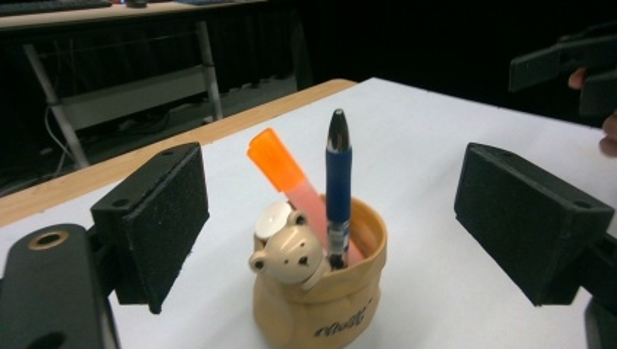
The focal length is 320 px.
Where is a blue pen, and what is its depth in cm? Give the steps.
Location: (338, 189)
Opposite edges: (326, 189), (349, 189)
Size in the image = 349 - 326 = 23 px
Actual size: about 1.0 cm
Depth = focal length * actual size / size in the image = 320 * 1.0 / 23 = 13.9 cm
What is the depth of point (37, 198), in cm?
37.0
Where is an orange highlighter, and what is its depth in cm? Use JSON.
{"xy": [290, 175], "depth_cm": 18.2}
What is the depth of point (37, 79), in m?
1.382
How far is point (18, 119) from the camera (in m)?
1.383
